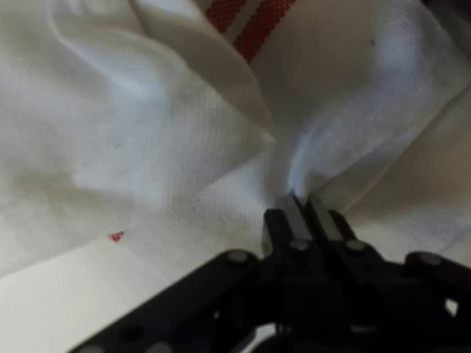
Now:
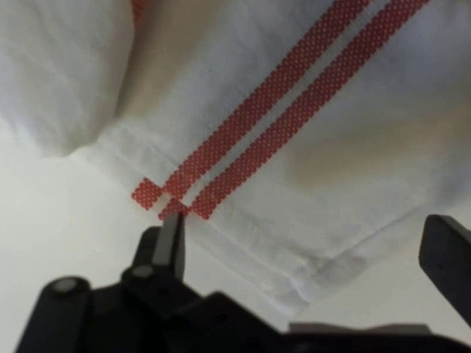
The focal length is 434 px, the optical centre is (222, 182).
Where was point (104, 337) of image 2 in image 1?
on the gripper
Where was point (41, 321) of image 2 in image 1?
on the gripper
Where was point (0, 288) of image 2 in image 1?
out of view
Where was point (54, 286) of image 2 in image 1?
on the gripper
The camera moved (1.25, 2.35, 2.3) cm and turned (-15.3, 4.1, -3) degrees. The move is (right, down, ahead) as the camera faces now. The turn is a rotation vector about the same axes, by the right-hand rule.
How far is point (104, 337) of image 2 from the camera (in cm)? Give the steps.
Match in image 1: it moves with the camera, so can't triangulate
Depth ~ 11.0 cm
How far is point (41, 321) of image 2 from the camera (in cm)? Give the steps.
Match in image 1: it moves with the camera, so can't triangulate
Depth ~ 9.4 cm
